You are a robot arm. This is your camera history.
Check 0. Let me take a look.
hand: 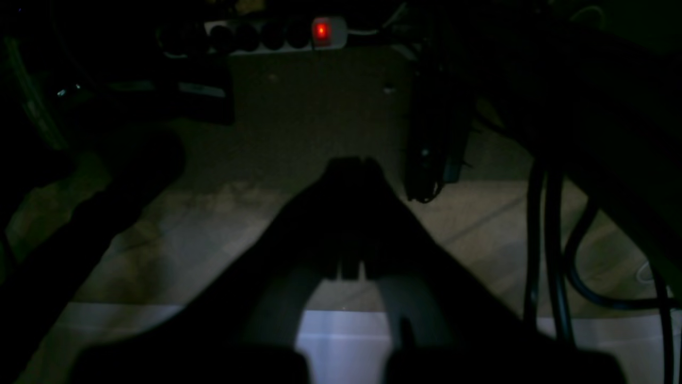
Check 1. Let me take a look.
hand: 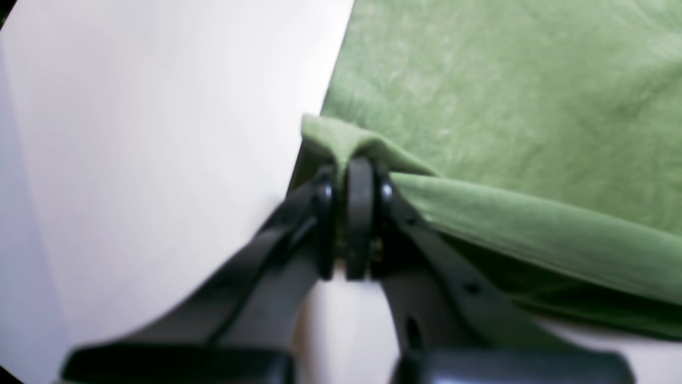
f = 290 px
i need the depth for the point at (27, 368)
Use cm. 15.0
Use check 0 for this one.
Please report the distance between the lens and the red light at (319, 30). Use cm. 41.6
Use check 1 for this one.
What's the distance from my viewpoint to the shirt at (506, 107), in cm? 20.0
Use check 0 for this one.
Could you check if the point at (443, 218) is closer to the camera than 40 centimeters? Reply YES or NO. NO
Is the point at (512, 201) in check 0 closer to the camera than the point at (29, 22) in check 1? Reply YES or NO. NO
